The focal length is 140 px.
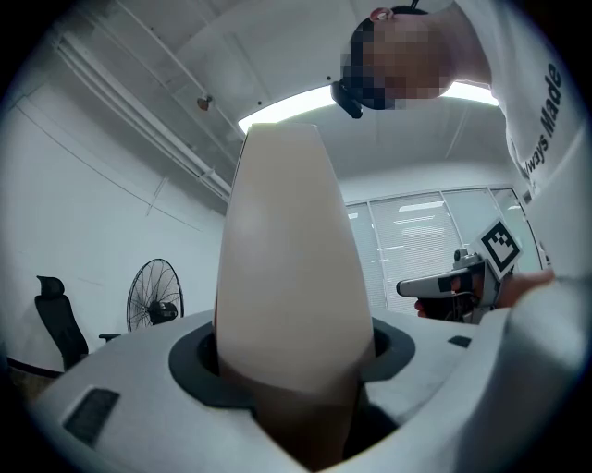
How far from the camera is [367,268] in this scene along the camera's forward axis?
60.74 inches

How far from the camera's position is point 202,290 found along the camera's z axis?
73.78 inches

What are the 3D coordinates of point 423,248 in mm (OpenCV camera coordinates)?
(1548, 157, 1368)

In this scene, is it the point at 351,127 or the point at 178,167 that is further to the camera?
the point at 351,127

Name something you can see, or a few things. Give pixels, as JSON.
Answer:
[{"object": "folder", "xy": [292, 259]}]

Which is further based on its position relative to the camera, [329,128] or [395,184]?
[329,128]

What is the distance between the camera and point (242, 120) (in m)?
1.231

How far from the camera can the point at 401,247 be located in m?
1.477

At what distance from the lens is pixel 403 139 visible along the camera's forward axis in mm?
1978

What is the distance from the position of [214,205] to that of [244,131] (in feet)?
5.338

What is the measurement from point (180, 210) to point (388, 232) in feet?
9.834

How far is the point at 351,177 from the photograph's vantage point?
6.931 feet

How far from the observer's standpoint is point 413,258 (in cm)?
137.5

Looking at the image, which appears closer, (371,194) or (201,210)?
(371,194)

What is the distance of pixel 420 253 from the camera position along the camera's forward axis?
1362 millimetres

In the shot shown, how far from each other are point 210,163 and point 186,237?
1.461m

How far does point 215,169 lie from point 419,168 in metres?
3.631

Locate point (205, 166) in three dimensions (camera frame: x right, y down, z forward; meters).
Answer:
(-1.270, -0.960, 1.633)
